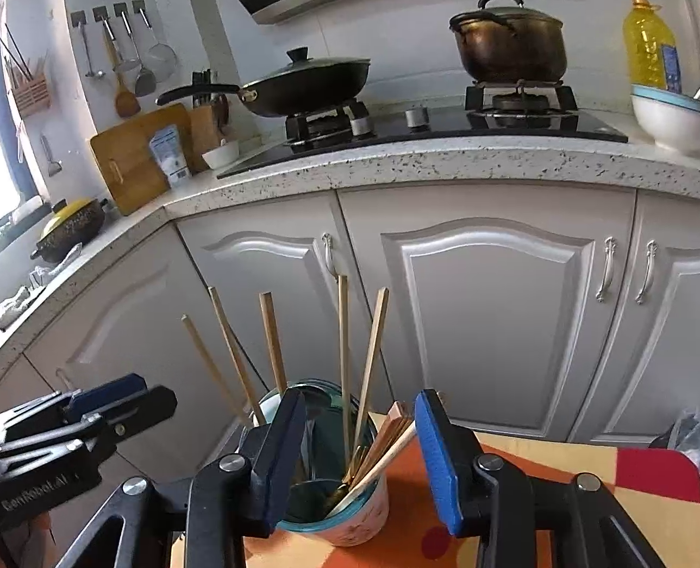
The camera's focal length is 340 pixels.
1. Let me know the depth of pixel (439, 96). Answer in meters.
0.823
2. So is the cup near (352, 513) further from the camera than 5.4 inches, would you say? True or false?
true
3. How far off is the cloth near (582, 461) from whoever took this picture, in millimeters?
252
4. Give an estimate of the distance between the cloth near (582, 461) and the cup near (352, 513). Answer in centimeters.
25.4
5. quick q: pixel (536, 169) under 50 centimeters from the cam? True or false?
true
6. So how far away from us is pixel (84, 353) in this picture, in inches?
20.1
